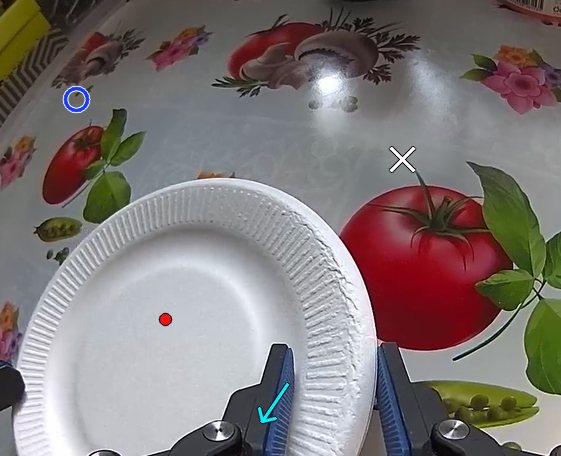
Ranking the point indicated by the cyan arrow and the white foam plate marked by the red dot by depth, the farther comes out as the white foam plate marked by the red dot.
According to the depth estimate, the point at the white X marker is 7 in from the camera.
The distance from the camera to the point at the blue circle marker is 12 in.
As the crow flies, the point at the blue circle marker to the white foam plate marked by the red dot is 10 in.
